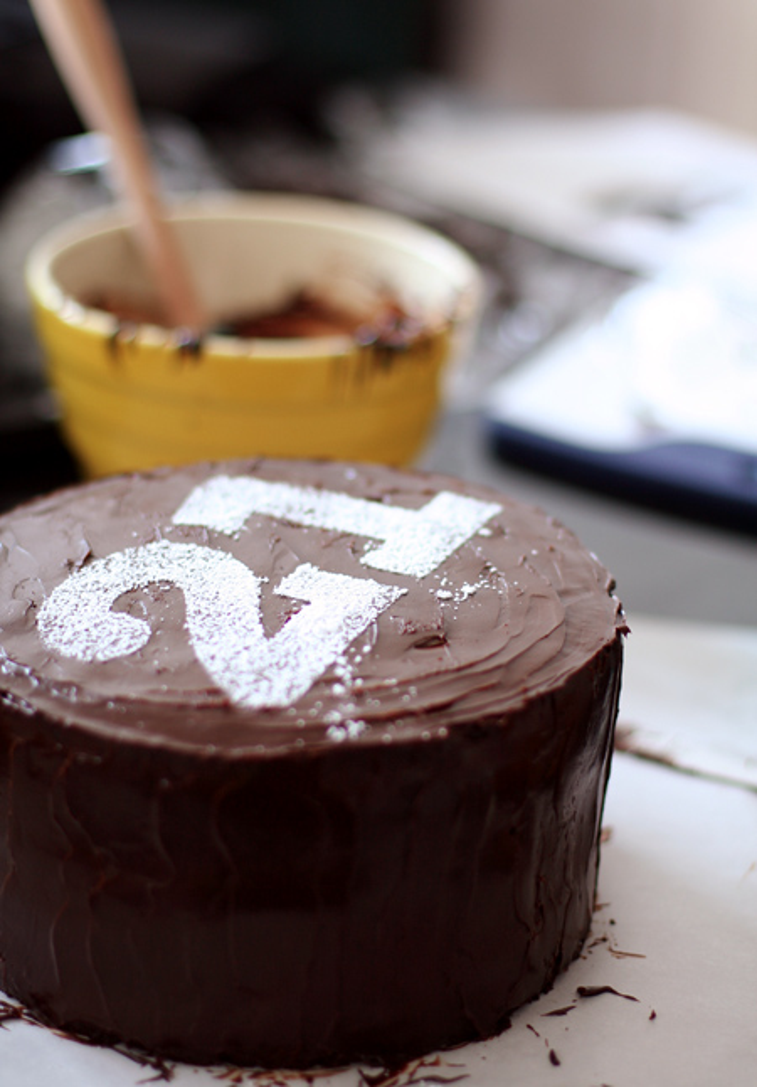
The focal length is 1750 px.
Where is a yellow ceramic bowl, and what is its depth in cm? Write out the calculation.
Location: (239, 374)
Opposite edges: (44, 347), (471, 320)
Span in pixels = √((471 − 44)² + (347 − 320)²) = 428 px
Physical span ≈ 20.0 cm
Depth = focal length × physical span ÷ span in pixels = 1750 × 20.0 ÷ 428 = 81.8 cm
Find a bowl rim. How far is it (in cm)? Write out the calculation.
Location: (244, 211)
Opposite edges: (26, 271), (470, 258)
Span in pixels = √((470 − 26)² + (271 − 258)²) = 444 px
Physical span ≈ 22.5 cm
Depth = focal length × physical span ÷ span in pixels = 1750 × 22.5 ÷ 444 = 88.7 cm
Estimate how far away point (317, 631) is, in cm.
61.9
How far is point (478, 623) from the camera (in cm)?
62.8
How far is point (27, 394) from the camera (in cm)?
93.8
